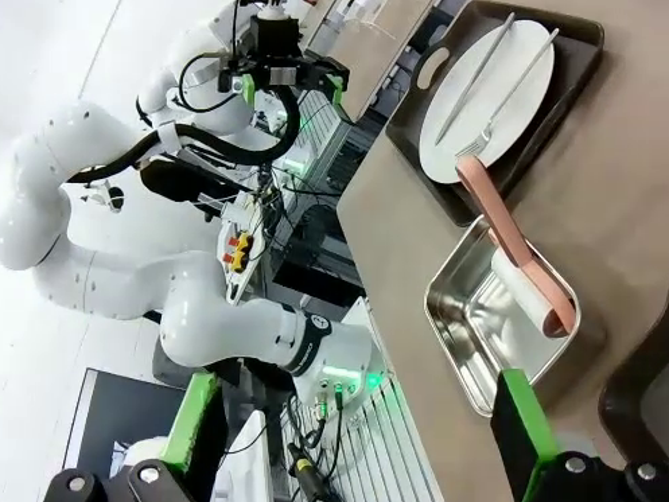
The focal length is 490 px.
[INFO] closer one (the point at 479,273, the point at 61,323): point at 479,273
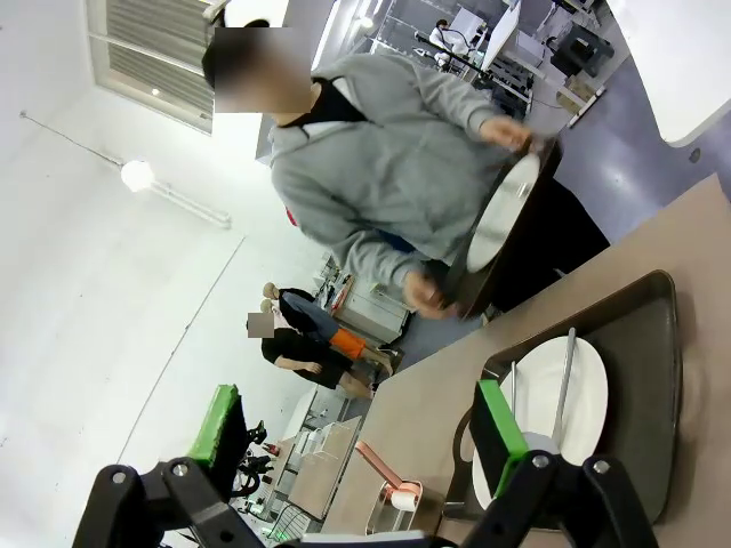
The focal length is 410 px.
[INFO] closer one (the point at 41,234, the point at 427,17): point at 41,234
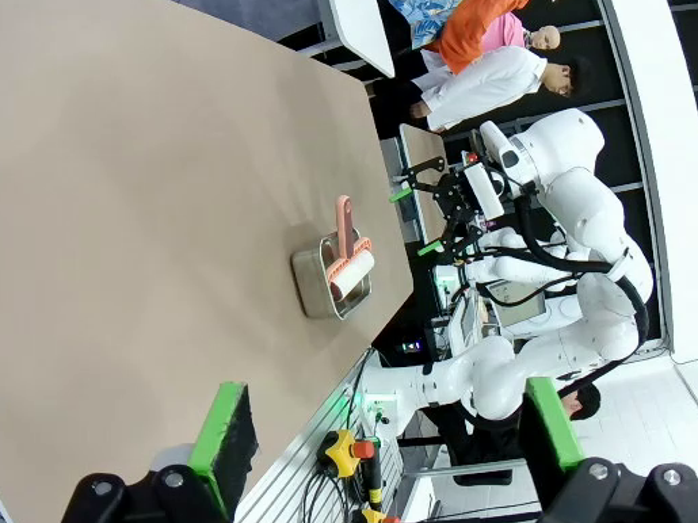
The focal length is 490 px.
[INFO] closer one (the point at 58,290, the point at 645,69): point at 58,290
